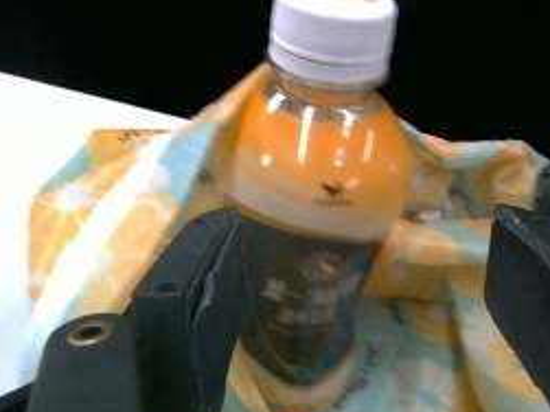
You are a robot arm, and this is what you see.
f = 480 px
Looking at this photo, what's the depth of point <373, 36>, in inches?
4.5 inches
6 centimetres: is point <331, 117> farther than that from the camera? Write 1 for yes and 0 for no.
1
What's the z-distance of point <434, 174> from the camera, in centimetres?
20.3 centimetres
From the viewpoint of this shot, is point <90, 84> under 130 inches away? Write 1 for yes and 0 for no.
1
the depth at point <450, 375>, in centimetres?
21.6 centimetres
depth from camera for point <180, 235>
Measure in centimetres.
9.0 centimetres
